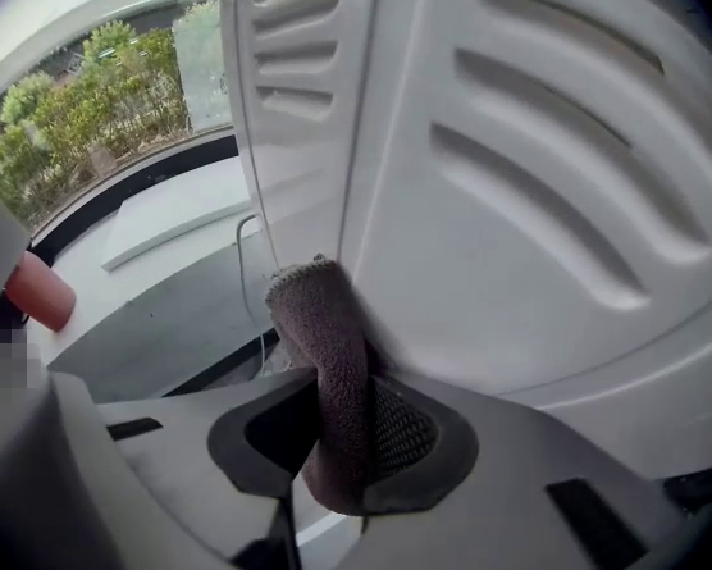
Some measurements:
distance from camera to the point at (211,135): 0.299 metres
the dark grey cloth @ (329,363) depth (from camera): 0.090 metres
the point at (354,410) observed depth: 0.089 metres
